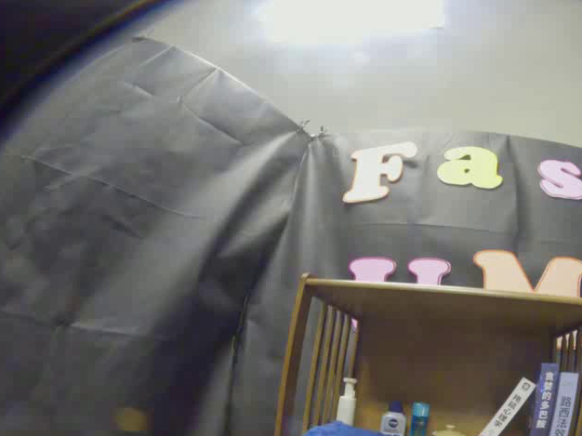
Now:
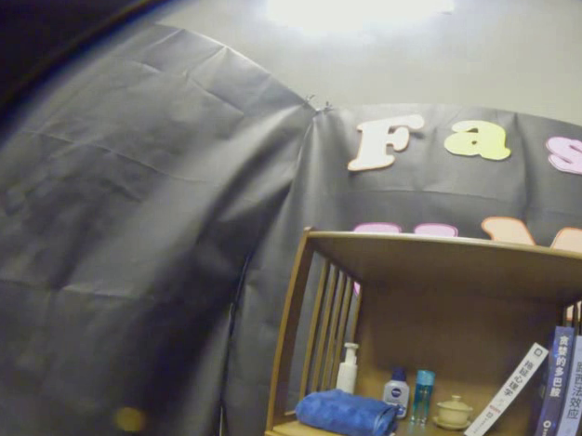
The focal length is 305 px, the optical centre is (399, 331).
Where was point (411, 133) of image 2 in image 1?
[404, 162]
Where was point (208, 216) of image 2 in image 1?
[209, 252]
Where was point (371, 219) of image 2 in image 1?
[367, 254]
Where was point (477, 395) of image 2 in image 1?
[470, 424]
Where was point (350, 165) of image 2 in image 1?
[345, 196]
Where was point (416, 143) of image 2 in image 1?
[409, 173]
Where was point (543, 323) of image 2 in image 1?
[532, 356]
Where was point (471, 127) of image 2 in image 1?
[464, 154]
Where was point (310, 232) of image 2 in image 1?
[307, 279]
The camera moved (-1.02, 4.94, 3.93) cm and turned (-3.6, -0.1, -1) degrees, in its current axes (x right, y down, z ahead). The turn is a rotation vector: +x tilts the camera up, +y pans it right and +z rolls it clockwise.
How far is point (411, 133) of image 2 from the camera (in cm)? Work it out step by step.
Match in image 1: (404, 162)
Lens distortion: too large to triangulate
Depth ≈ 94.7 cm
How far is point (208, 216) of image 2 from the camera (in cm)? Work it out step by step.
Match in image 1: (209, 252)
Lens distortion: too large to triangulate
Depth ≈ 63.1 cm
